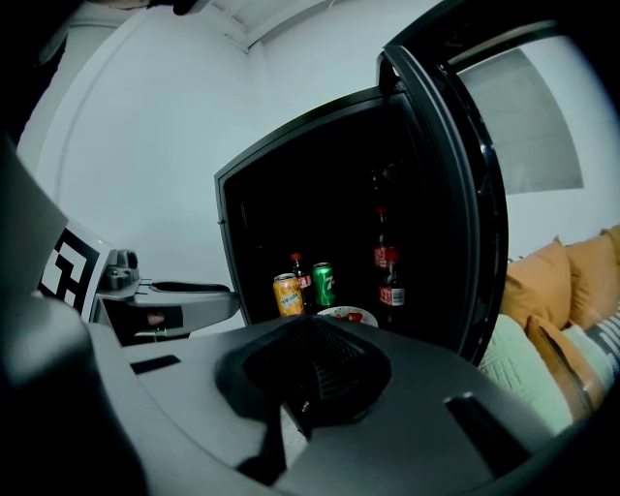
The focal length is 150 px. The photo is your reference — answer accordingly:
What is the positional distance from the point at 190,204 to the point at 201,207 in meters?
0.047

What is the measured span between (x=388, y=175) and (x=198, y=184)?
649 millimetres

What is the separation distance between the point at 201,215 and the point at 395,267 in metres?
0.644

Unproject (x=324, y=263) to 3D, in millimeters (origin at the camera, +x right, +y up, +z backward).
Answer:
(38, -50, -403)

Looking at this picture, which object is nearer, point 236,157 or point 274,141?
point 274,141

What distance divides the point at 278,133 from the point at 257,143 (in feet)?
0.148

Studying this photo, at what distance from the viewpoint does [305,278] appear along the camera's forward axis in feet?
1.258

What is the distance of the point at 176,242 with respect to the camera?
0.408 m

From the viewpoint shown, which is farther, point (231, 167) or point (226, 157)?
point (226, 157)

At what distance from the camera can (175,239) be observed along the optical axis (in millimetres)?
406

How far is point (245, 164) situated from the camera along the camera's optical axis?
0.732 feet

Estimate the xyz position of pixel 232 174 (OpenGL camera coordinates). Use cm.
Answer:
(-14.8, 13.3, -24.3)

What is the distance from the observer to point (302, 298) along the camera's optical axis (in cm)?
35.4

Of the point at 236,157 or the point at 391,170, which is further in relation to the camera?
the point at 236,157

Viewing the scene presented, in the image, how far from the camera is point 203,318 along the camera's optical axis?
11.1cm

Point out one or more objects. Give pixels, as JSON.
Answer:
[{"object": "plate", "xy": [332, 312]}]

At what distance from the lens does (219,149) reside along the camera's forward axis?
20.32 inches

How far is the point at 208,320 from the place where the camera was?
11.5cm
